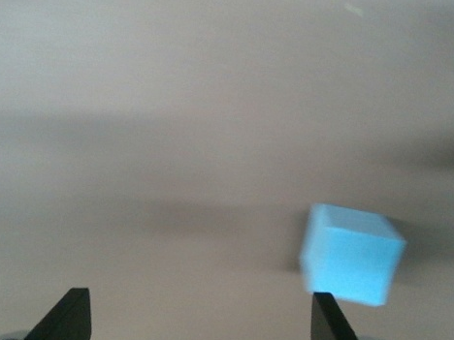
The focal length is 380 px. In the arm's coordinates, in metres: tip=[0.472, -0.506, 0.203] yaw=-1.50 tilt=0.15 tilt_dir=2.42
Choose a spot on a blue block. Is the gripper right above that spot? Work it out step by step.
Blue block: pixel (350, 254)
Spot straight below the gripper: (237, 195)
Offset right in the image ≈ 0.092 m
Offset up in the image ≈ -0.027 m
Image right, in the arm's axes = (cos(yaw), sin(yaw)) = (cos(-1.50), sin(-1.50)) = (0.071, -0.997)
Image up, in the arm's axes = (-sin(yaw), cos(yaw)) = (0.997, 0.071)
Move = offset right * image right + offset up * image up = 0.092 * (0.071, -0.997) + (-0.027) * (0.997, 0.071) = (-0.020, -0.094) m
Goal = tip + move = (0.472, -0.506) + (-0.020, -0.094) = (0.452, -0.600) m
Distance to move = sqrt((-0.020)^2 + (-0.094)^2) = 0.096 m
Lined up (within 0.02 m)? 0.096 >= 0.02, so no
